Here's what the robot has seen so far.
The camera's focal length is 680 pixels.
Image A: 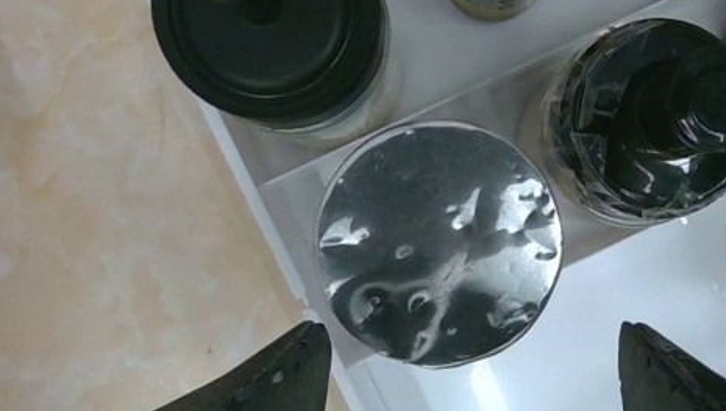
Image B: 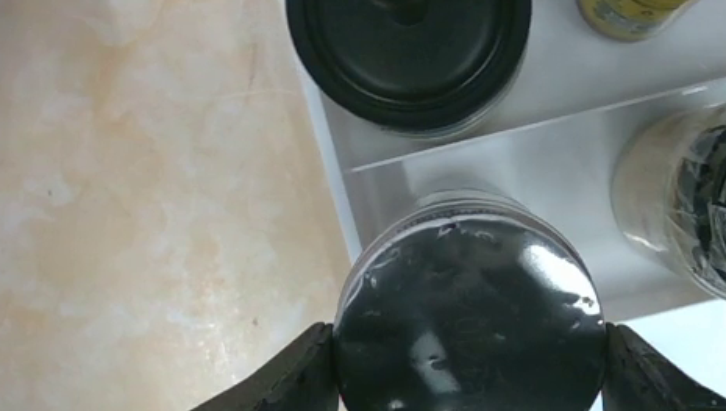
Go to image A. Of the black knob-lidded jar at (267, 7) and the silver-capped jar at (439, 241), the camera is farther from the black knob-lidded jar.
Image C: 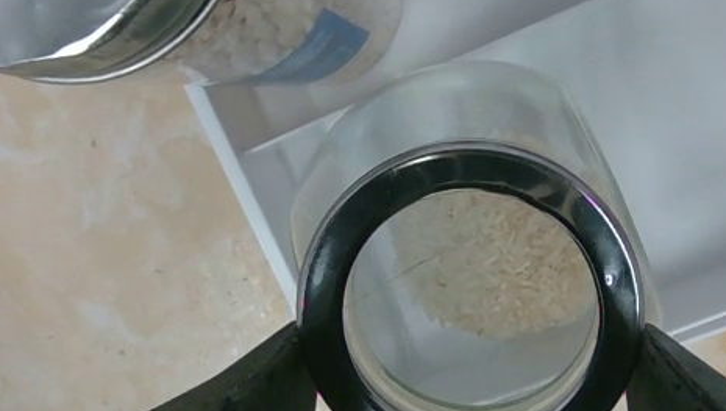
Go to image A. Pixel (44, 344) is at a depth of 33 cm.
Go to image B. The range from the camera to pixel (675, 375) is 10 cm.
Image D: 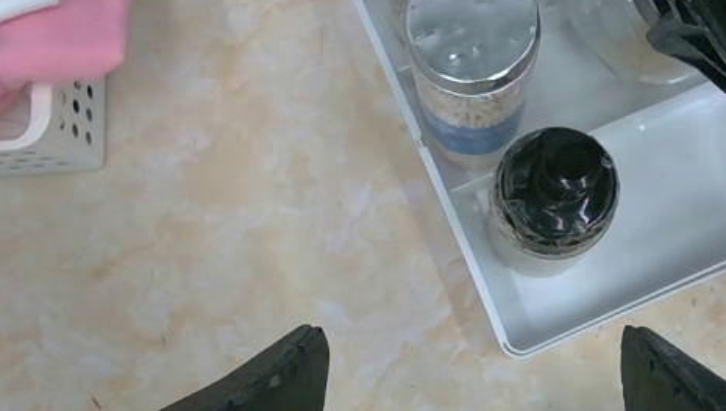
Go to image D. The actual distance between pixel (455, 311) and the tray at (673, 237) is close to 15 cm.
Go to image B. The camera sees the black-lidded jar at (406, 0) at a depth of 14 cm.
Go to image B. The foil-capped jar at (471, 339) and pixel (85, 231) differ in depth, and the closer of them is the foil-capped jar at (471, 339).
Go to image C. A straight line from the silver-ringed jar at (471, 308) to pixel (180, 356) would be 17 cm long.
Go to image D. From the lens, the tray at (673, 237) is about 40 cm away.
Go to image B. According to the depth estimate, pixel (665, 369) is 11 cm from the camera.
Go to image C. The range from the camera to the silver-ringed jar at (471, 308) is 14 cm.
